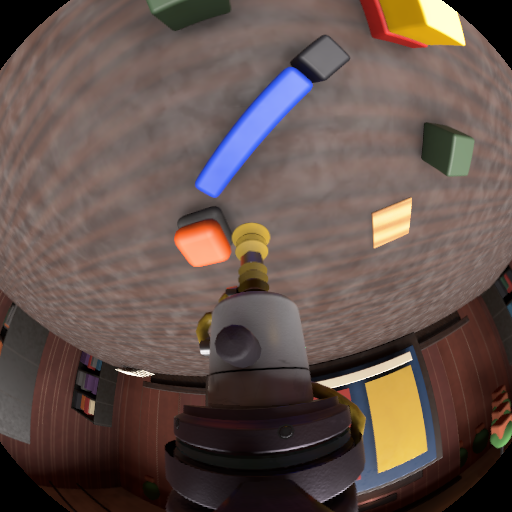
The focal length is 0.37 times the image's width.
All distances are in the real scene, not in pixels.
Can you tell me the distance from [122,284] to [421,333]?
2336 millimetres

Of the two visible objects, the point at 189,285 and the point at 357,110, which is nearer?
the point at 357,110

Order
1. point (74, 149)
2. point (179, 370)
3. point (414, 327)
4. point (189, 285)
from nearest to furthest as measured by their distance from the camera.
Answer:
point (74, 149)
point (189, 285)
point (414, 327)
point (179, 370)

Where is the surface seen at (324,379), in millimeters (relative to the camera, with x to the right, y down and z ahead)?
(328, 592, 741)

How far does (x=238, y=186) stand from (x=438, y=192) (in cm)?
28.9

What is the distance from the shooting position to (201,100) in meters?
0.118

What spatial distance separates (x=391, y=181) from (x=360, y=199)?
0.160ft

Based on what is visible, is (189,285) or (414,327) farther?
(414,327)

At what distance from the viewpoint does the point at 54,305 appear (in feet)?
1.227

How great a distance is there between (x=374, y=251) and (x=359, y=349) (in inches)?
28.86

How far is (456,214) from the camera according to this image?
0.204 metres

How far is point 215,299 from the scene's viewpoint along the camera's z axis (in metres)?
0.326

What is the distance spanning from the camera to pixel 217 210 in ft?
0.613

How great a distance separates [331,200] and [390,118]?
0.389 feet

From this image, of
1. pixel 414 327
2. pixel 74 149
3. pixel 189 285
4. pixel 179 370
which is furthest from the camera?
pixel 179 370

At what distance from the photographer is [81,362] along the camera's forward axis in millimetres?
1957

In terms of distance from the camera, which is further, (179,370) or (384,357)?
(179,370)

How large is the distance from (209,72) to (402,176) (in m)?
0.233

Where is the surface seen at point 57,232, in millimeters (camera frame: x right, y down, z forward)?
(-327, -39, 190)

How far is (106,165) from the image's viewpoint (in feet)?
0.471

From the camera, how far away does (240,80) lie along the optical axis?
10.8 cm

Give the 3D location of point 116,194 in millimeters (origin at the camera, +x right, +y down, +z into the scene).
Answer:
(-160, -71, 170)

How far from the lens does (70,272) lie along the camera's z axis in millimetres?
260
